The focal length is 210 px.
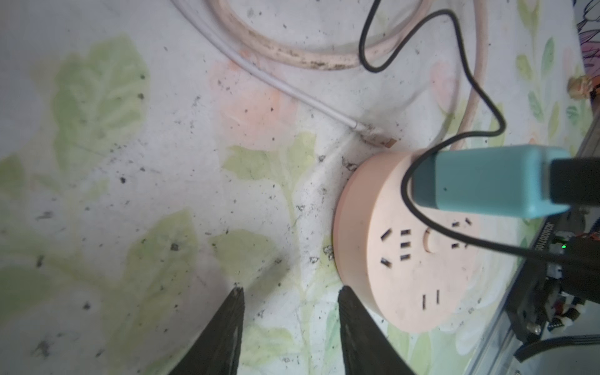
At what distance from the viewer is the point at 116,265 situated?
86 mm

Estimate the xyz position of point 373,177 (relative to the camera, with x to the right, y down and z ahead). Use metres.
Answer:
(0.044, -0.001, 0.115)

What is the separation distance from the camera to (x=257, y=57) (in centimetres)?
10.8

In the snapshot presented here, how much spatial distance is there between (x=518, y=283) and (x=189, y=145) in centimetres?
34.1

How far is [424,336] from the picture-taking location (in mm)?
168

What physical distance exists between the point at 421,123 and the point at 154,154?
17.4 cm

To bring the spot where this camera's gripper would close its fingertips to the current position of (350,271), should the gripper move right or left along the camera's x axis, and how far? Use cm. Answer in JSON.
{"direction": "right", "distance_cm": 3.3}

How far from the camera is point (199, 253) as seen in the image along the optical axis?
0.098m

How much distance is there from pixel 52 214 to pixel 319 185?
115 millimetres

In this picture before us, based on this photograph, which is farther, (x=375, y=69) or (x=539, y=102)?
(x=539, y=102)

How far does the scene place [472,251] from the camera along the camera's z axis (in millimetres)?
142

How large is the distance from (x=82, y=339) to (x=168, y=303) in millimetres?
30

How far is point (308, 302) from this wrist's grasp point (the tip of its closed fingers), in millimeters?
35

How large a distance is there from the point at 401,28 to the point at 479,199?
124 millimetres

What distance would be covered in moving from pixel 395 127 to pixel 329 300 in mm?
117

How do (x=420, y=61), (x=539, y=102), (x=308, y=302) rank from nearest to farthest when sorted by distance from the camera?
1. (x=308, y=302)
2. (x=420, y=61)
3. (x=539, y=102)

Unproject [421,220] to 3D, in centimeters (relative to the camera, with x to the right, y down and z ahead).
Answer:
(7.0, 2.0, 11.4)

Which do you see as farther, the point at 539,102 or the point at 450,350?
the point at 539,102

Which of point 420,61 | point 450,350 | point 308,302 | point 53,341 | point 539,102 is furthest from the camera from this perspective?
point 539,102

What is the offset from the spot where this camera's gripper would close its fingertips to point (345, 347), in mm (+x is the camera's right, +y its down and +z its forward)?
(23, 14, -7)

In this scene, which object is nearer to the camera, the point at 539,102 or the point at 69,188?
the point at 69,188

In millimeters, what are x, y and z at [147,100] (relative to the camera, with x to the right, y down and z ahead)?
(-61, -31, 89)

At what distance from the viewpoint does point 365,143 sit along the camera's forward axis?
13.8 centimetres

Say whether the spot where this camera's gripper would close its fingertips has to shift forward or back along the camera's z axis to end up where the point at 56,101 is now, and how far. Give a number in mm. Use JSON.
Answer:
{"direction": "back", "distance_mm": 17}

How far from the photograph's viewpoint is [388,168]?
11.3cm

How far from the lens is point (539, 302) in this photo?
0.744 feet

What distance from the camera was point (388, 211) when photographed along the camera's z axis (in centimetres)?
10.9
